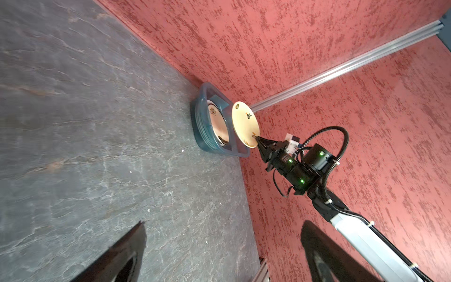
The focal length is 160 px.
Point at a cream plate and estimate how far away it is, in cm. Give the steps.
Location: (245, 121)
Edges: (235, 102), (255, 146)
Apparent size = sqrt((255 - 235)^2 + (146 - 102)^2) = 48 px
Actual size ≈ 17.0 cm
Distance from the camera = focal length * actual size / apparent size = 160 * 17.0 / 48 = 56.7 cm
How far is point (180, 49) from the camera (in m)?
0.532
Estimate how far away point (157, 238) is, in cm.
31.7
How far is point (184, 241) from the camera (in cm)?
37.4
